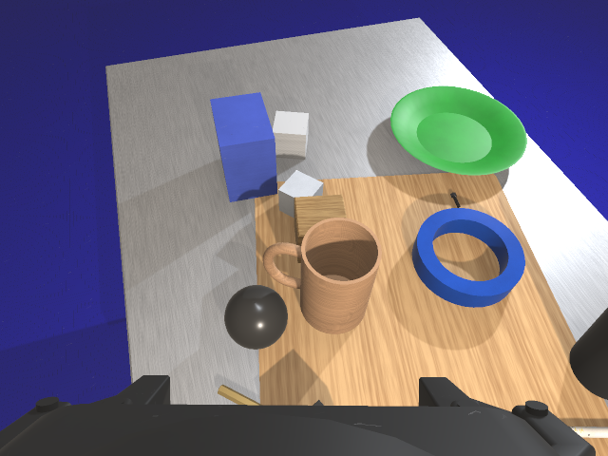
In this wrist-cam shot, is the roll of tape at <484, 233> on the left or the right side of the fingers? right
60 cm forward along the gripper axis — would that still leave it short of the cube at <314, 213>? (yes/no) No.
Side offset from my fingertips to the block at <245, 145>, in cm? left 6.2
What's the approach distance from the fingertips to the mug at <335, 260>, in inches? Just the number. 12.0
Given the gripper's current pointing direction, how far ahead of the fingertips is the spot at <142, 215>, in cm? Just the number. 37.6
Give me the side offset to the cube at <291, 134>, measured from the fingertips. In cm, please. left 1.9
